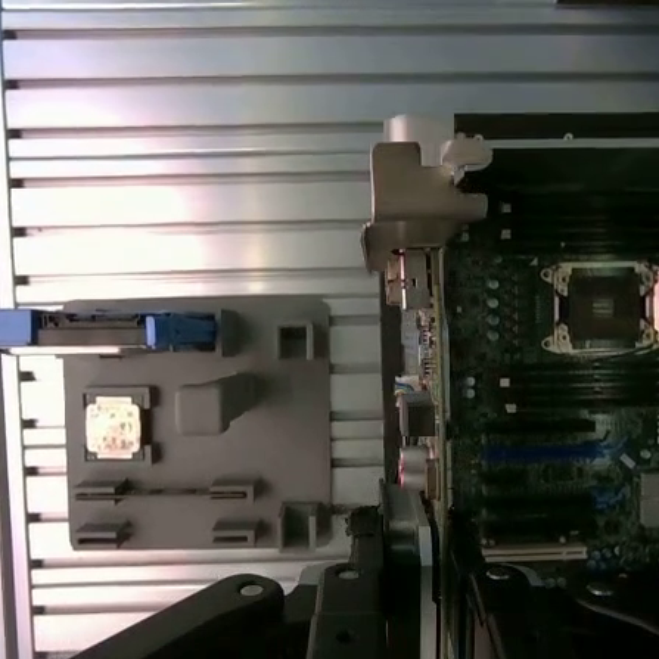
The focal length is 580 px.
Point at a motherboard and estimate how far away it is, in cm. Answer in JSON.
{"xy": [608, 316], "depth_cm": 46.8}
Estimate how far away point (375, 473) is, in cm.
49.1
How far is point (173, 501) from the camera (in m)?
0.48
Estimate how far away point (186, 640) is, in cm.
8.5
